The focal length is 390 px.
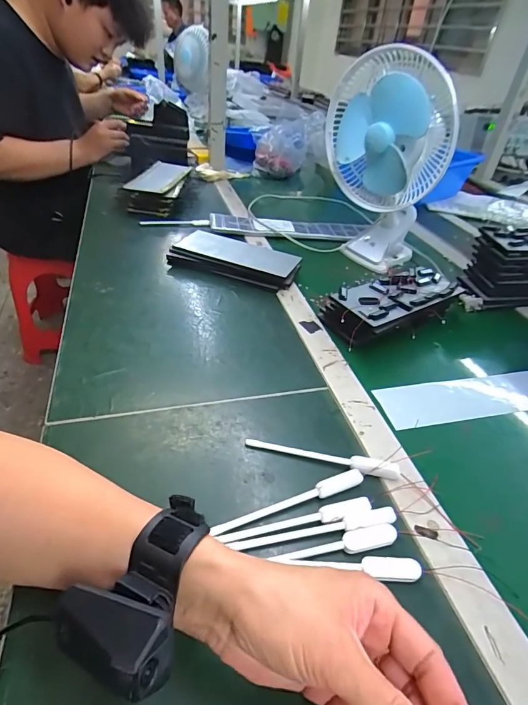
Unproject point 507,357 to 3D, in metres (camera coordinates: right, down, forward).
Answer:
(0.342, 0.007, 0.551)

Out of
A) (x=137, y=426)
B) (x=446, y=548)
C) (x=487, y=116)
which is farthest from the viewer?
(x=487, y=116)

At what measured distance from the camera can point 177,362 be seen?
460 millimetres

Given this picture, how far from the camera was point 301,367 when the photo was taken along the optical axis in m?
0.478

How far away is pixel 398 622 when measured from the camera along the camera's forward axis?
0.210 metres

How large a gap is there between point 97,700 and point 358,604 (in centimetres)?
16.4

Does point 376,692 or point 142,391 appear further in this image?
point 142,391

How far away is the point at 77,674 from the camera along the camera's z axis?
0.773 feet

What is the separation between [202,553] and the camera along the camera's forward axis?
0.732ft

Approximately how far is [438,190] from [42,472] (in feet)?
3.510

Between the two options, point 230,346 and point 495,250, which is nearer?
point 230,346

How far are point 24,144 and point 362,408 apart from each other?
1.034m

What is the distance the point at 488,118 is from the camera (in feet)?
4.195

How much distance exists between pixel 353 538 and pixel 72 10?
4.294 feet

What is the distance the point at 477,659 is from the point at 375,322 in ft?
1.072

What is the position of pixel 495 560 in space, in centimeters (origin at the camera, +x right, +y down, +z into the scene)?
(18.7, 16.8, 31.7)

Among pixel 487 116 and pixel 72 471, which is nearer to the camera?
pixel 72 471

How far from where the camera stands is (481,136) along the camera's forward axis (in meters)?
1.297

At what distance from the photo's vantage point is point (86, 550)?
0.239 meters

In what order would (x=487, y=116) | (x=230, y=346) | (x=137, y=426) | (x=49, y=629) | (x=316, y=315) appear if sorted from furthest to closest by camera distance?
(x=487, y=116) > (x=316, y=315) > (x=230, y=346) > (x=137, y=426) > (x=49, y=629)

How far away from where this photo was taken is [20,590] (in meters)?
0.263

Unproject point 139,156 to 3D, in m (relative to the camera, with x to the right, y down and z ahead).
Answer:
(-0.323, -0.507, 1.014)

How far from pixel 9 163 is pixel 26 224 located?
0.170 metres
